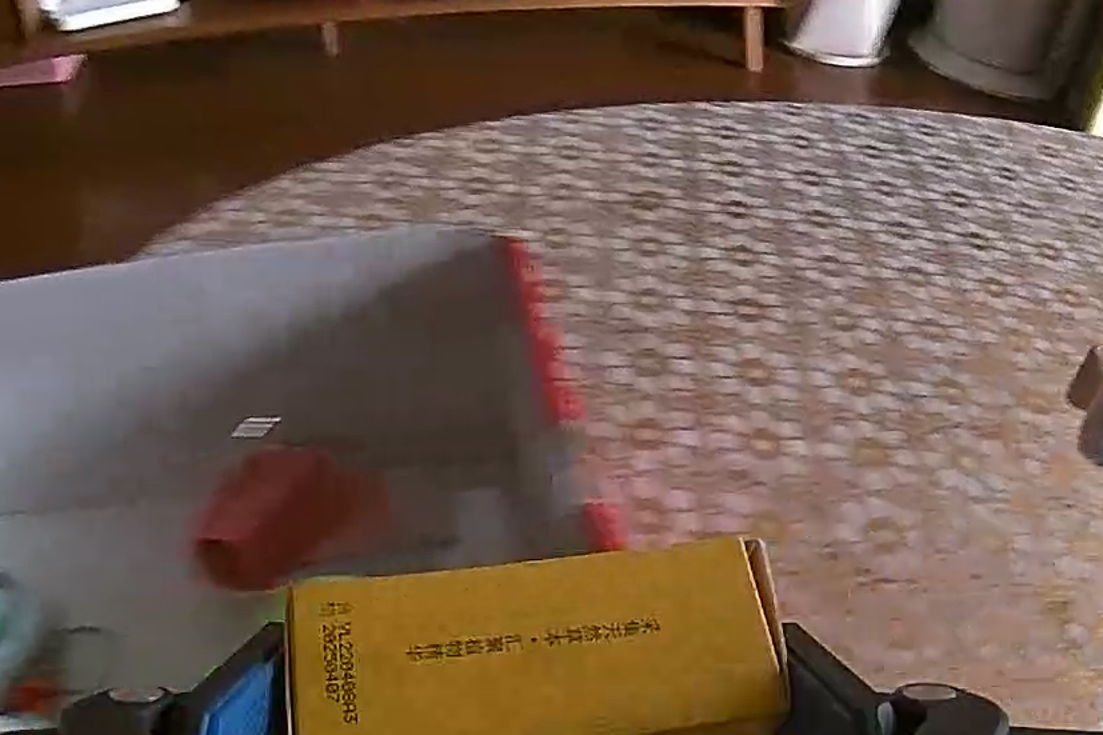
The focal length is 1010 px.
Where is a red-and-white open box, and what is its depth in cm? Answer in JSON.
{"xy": [118, 382], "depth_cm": 34.1}
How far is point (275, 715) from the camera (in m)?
0.133
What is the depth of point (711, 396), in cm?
44.0
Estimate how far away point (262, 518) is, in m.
0.338
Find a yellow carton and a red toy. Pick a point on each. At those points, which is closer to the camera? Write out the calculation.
Yellow carton: pixel (531, 675), depth ≈ 13.5 cm
Red toy: pixel (291, 515), depth ≈ 34.4 cm
Comparison: 13.5 < 34.4
Closer: yellow carton
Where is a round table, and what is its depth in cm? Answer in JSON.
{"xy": [878, 315], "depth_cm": 48.8}
